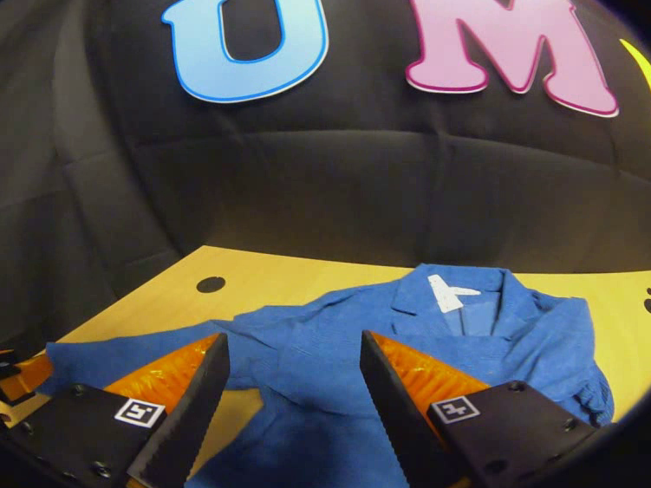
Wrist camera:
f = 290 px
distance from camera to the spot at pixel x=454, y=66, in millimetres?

Maybe 275 mm.

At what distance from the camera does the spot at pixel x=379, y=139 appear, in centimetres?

Somewhere near 37.5 cm.

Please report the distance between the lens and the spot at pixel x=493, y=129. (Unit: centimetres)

Close to 31.1 cm.

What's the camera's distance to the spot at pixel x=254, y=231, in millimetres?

I'd say 532 mm.

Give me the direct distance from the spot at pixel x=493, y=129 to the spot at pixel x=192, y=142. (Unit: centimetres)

They're about 49.5 cm apart.

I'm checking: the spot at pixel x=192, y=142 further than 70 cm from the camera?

no

